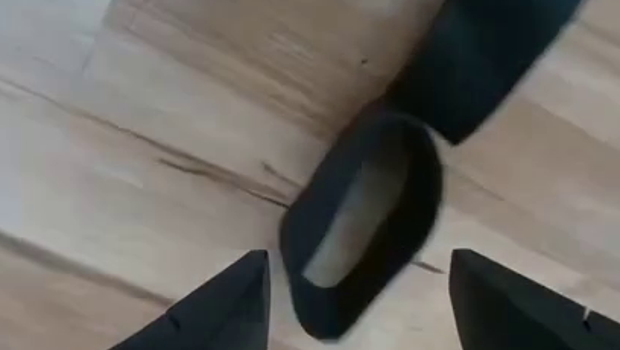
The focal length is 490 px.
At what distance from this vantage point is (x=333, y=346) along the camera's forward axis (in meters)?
0.139

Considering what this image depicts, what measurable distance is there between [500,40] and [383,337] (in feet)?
0.284

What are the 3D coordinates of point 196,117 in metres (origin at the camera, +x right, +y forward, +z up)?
(-0.026, 0.115, 0.013)

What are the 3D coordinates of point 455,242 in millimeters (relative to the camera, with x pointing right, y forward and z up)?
(39, 132, -18)

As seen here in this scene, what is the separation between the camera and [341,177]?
0.113m

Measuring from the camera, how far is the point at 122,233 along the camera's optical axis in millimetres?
123

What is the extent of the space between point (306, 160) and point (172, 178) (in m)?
0.032

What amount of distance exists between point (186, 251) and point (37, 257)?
0.036 metres

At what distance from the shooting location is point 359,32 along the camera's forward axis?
11.2cm

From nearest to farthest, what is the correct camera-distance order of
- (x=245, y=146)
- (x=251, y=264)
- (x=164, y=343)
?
(x=164, y=343), (x=251, y=264), (x=245, y=146)

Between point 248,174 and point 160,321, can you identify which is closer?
point 160,321

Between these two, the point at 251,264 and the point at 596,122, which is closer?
the point at 251,264

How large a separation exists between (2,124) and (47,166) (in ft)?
0.043

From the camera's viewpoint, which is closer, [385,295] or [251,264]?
[251,264]

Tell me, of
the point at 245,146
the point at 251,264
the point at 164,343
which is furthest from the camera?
the point at 245,146

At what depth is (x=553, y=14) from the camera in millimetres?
91

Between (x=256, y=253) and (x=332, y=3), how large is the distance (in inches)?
2.24

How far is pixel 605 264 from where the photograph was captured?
0.454 feet

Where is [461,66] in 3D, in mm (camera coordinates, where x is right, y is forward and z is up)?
(31, 99, 22)

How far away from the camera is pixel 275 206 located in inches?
4.88

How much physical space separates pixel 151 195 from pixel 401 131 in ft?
0.203

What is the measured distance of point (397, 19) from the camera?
112mm

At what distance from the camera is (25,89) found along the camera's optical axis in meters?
0.110
